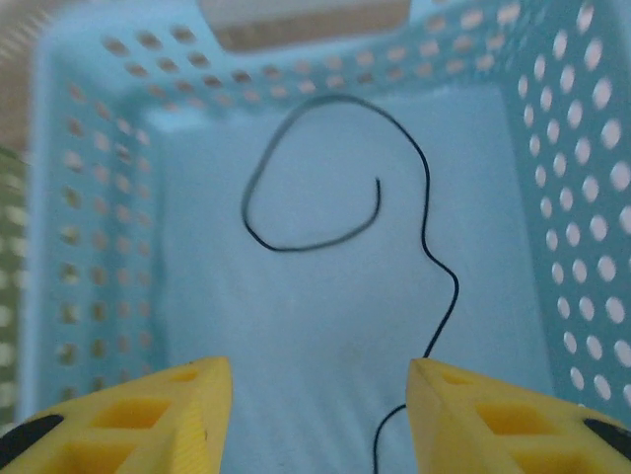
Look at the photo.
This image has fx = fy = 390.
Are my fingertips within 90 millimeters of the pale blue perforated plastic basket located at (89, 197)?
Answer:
no
